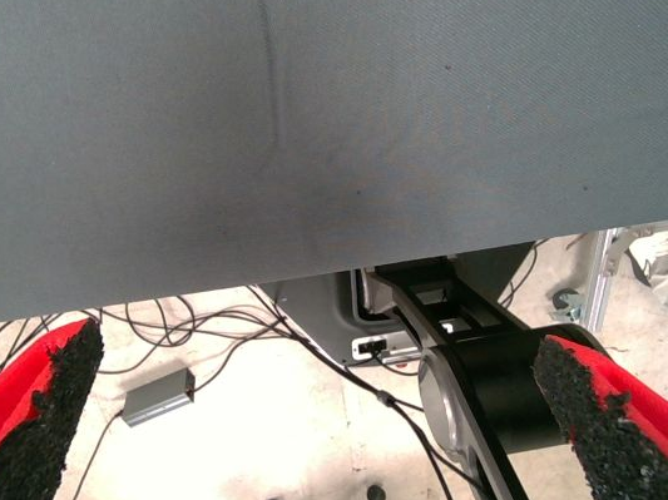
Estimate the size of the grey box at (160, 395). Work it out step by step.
True size ≈ 22.5 cm
Endpoints: (123, 411), (193, 383)
Size in the image = sqrt((193 - 123)^2 + (411 - 383)^2) = 75 px
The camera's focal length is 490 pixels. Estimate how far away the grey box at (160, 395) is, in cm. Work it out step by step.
Depth = focal length * true size / size in the image = 490 * 22.5 / 75 = 147.0 cm
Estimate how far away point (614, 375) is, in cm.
8.0
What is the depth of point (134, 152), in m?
0.200
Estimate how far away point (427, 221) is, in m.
0.228
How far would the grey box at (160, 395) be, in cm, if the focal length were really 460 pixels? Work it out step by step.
Depth = focal length * true size / size in the image = 460 * 22.5 / 75 = 138.0 cm
